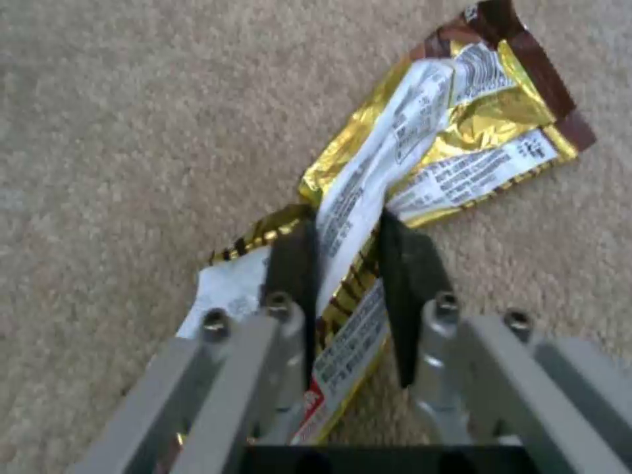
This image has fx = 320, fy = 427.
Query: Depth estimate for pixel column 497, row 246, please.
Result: Around 13.0 cm
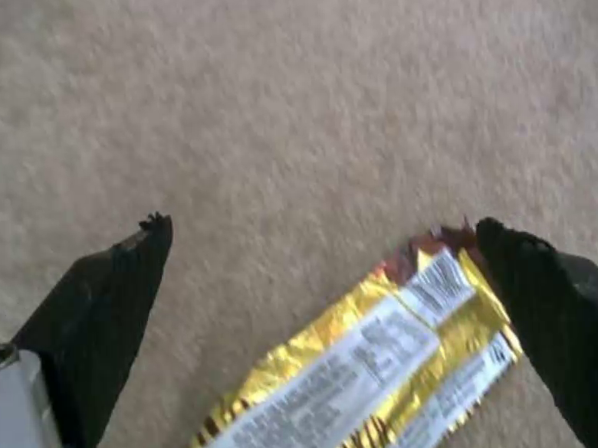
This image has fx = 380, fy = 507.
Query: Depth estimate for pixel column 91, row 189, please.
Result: Around 20.6 cm
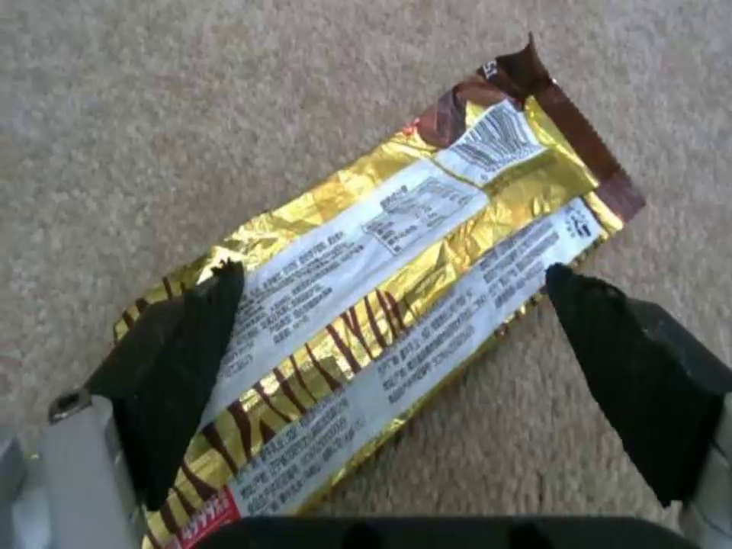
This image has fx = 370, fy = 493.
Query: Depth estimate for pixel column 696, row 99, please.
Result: Around 18.2 cm
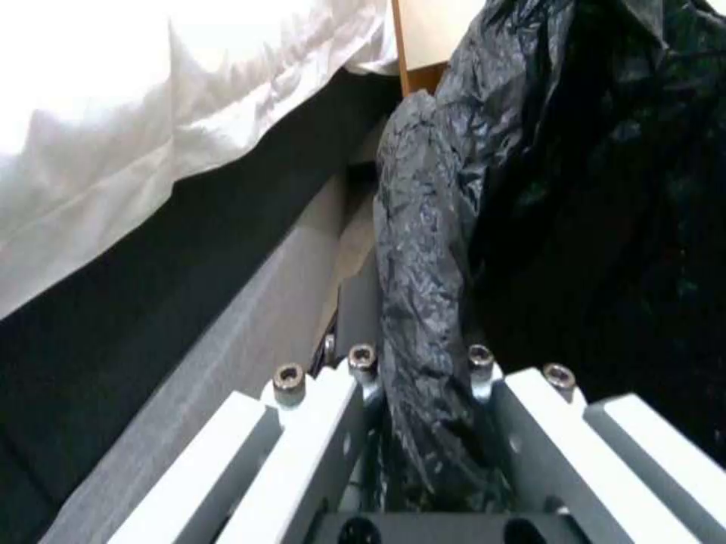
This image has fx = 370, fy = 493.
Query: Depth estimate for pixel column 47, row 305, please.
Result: Around 24.7 cm
